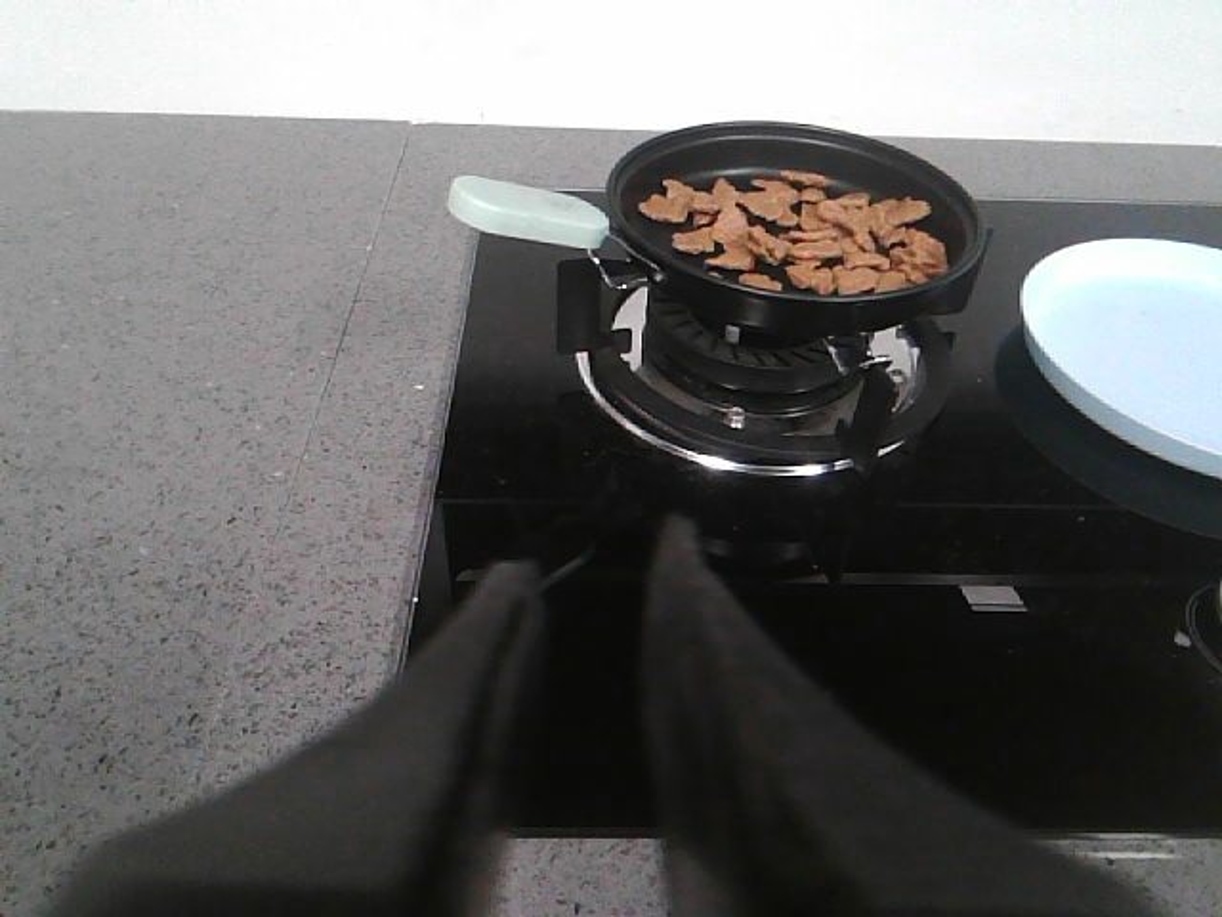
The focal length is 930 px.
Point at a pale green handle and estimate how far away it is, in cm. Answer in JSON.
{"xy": [503, 209], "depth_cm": 33.8}
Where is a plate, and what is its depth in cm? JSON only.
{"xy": [1121, 314], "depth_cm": 49.2}
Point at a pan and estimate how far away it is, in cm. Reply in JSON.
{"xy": [739, 151], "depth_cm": 47.7}
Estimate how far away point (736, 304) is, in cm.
36.3
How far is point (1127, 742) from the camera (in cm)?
31.7
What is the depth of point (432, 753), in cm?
7.4
